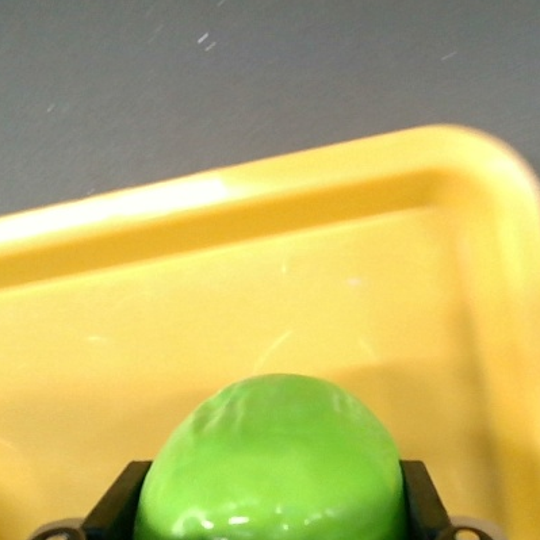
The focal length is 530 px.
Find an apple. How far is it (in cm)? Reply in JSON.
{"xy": [268, 505], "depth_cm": 11.9}
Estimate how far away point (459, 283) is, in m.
0.20
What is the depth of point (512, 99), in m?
0.20
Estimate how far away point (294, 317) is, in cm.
21.4
